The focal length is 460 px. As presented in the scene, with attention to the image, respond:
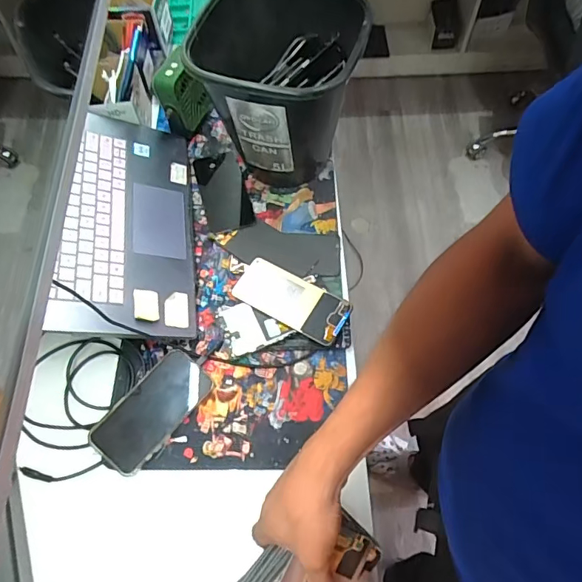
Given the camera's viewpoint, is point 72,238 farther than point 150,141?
No

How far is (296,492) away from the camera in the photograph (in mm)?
398

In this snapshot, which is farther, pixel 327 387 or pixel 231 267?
pixel 231 267

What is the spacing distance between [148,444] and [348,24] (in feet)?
1.940

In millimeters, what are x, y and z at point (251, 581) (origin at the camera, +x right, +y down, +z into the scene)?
(-38, 281, 442)

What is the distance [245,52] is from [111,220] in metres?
0.297

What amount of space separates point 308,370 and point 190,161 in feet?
1.325

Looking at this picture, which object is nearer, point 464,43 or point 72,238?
point 72,238

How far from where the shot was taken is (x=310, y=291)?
2.070 ft

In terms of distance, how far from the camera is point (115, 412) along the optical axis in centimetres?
55.2

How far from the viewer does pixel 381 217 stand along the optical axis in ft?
5.689

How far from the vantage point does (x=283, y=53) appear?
0.637m

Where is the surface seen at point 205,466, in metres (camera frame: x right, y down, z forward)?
(-0.101, 0.209, 0.548)

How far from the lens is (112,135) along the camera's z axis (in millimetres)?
697

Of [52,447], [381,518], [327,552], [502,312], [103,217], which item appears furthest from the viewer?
[381,518]

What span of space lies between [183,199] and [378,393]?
0.468 meters

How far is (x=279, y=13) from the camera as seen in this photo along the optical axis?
64.0 centimetres

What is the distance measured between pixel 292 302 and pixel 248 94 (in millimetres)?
262

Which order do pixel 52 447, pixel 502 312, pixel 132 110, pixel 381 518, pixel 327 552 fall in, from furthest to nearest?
pixel 381 518, pixel 132 110, pixel 52 447, pixel 327 552, pixel 502 312

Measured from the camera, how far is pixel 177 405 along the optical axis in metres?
0.569

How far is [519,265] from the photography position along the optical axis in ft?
1.085

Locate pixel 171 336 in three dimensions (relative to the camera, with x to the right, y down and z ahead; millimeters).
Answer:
(-153, 58, 591)

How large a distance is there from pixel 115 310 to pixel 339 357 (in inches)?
11.35
